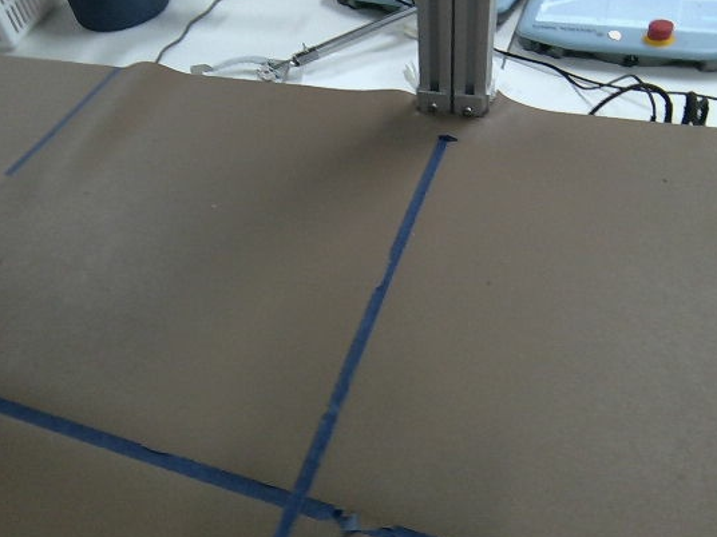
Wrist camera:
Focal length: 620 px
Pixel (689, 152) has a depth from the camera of 20.1 inches.
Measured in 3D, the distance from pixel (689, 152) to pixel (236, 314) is 15.4 inches.
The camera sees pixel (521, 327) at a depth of 16.5 inches.
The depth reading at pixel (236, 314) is 17.9 inches.
